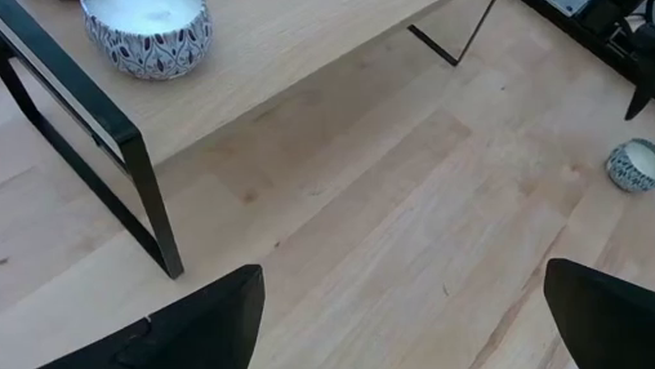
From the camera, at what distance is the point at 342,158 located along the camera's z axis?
42.3cm

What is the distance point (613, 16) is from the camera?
1.840 ft

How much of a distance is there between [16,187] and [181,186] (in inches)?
4.85

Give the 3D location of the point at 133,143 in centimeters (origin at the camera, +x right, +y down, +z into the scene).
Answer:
(-8.4, -1.8, 19.1)

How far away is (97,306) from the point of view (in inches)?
12.50

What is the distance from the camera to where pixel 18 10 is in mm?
207

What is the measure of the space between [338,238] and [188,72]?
7.54 inches

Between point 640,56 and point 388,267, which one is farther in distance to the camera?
point 640,56

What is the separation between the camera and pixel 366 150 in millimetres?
433

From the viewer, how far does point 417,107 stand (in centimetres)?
47.5

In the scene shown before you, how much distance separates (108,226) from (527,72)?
1.702 feet

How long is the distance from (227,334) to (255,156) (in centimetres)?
32.8

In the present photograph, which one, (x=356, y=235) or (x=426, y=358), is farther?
(x=356, y=235)

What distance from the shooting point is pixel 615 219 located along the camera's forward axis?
44.5cm

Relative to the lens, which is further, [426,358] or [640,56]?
[640,56]

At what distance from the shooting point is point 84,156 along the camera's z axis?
0.375 m

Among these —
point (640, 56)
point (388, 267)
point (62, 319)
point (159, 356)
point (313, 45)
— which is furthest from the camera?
point (640, 56)

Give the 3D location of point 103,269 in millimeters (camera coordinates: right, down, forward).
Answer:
(-171, 65, 332)

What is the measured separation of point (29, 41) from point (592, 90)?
61.5cm

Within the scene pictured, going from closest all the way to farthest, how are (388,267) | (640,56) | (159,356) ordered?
(159,356) → (388,267) → (640,56)

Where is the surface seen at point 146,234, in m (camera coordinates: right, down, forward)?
(-0.146, 0.041, 0.349)

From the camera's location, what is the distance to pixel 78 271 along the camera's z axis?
328mm

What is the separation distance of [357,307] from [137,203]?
0.205 meters
